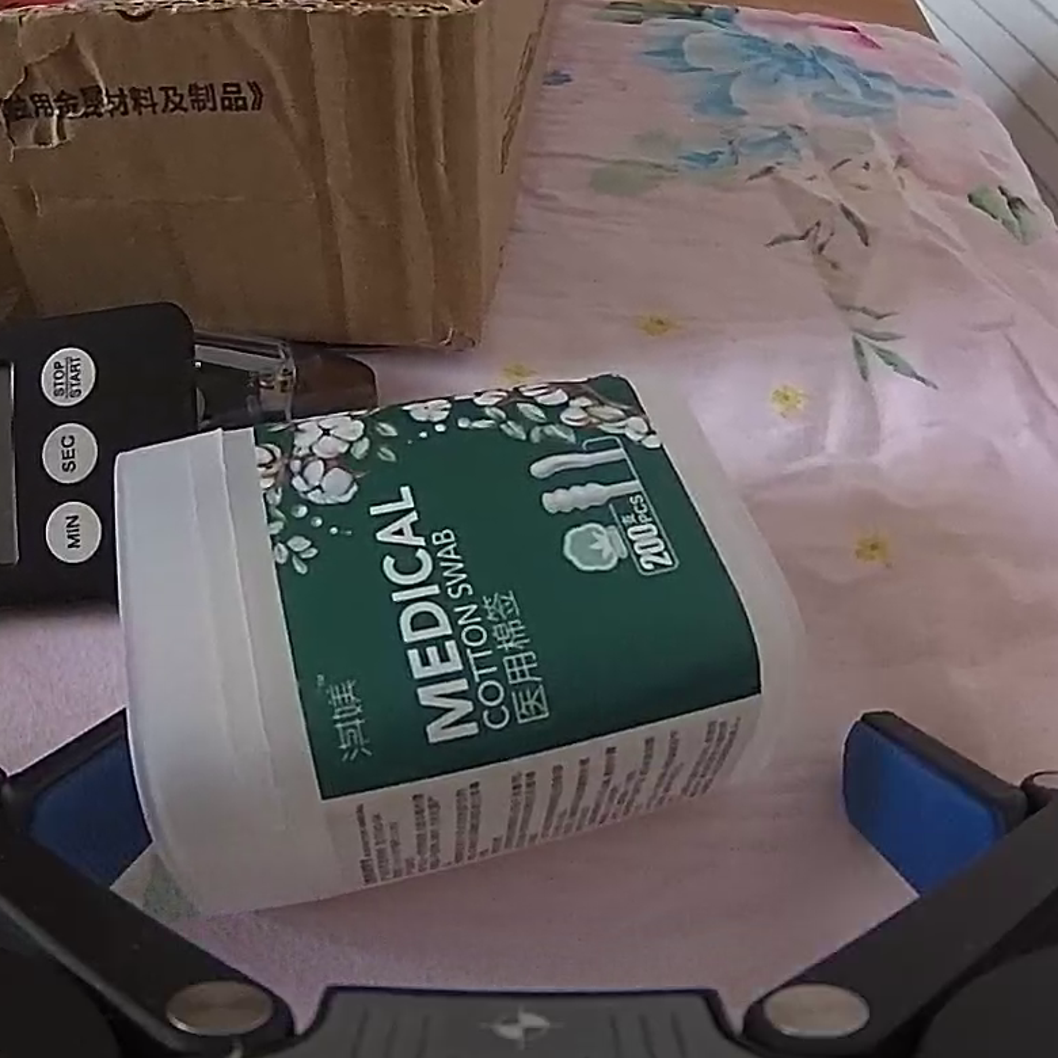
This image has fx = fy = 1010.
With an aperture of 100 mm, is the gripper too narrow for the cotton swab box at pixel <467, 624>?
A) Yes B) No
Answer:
B)
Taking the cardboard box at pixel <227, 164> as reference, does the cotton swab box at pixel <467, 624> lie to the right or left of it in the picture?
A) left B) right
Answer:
B)
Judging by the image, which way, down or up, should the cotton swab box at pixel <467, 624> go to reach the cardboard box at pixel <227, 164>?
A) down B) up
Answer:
B)
